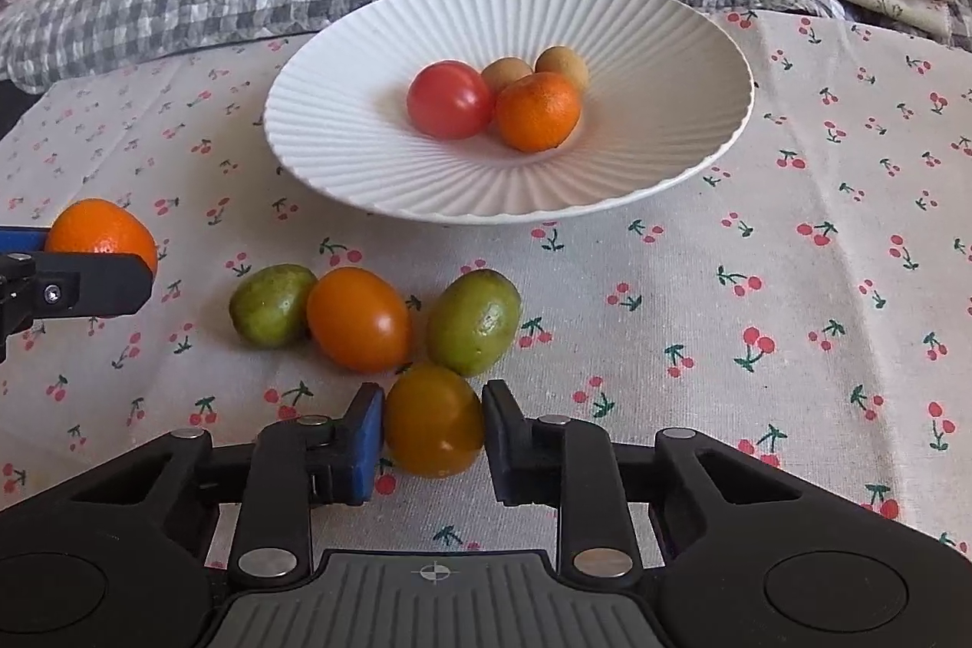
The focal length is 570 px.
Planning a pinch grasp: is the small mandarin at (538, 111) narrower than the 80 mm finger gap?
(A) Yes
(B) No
(A)
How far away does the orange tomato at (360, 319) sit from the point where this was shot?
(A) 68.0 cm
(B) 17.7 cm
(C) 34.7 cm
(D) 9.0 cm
(B)
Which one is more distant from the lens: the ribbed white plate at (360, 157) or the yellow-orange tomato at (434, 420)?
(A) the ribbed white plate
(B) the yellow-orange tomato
(A)
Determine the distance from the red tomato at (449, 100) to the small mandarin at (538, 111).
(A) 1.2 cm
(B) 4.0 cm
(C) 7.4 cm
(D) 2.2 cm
(B)
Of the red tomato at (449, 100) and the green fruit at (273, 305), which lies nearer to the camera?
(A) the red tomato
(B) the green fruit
(B)
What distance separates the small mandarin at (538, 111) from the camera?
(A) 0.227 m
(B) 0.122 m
(A)
